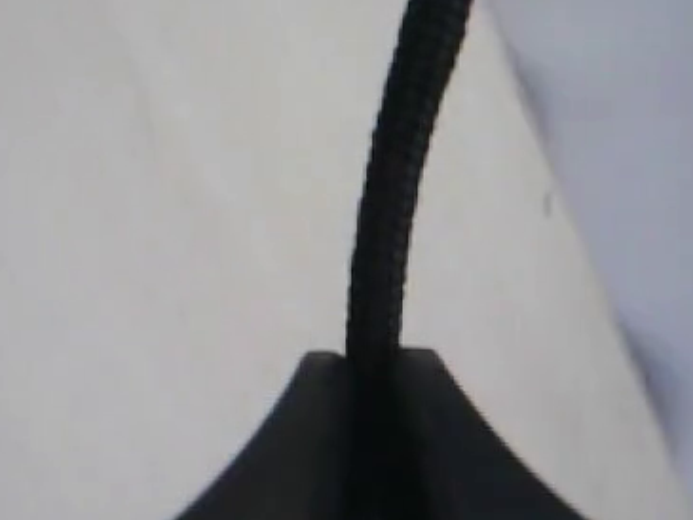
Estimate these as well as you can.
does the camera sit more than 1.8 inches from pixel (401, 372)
Yes.

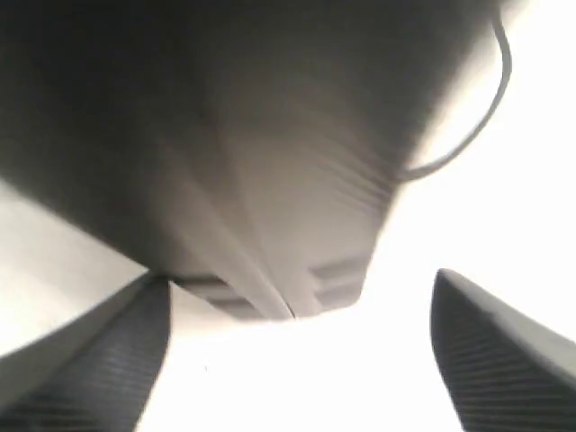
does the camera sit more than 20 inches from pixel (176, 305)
No.

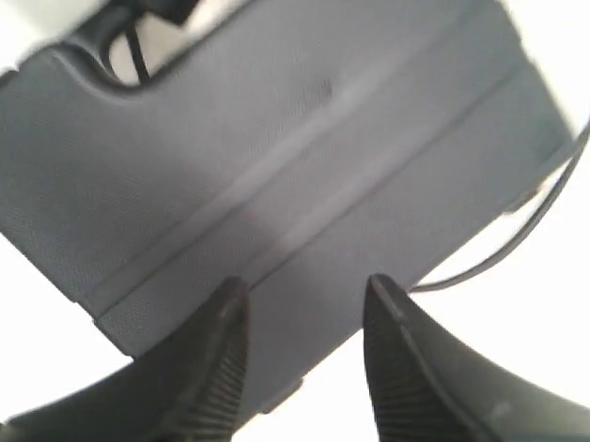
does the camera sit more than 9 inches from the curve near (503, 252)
Yes.

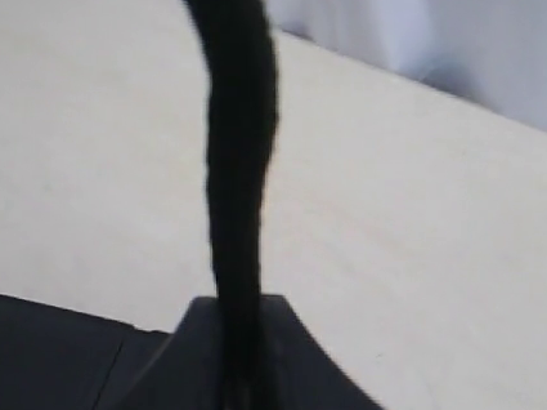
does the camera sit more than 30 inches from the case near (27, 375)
No.

